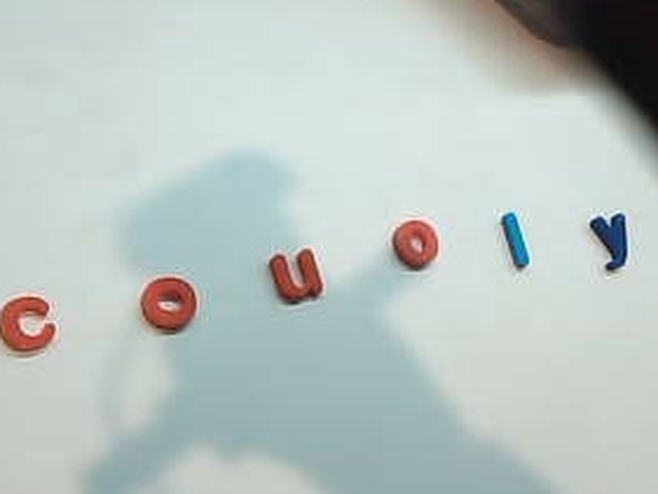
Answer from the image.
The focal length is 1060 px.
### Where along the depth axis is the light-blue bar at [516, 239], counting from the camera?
57.9cm

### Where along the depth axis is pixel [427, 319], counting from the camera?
54.5cm

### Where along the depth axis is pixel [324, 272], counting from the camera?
53.4cm

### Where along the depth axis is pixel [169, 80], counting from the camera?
54.5cm

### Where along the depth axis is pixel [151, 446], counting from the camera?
47.1cm

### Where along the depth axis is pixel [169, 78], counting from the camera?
54.6cm

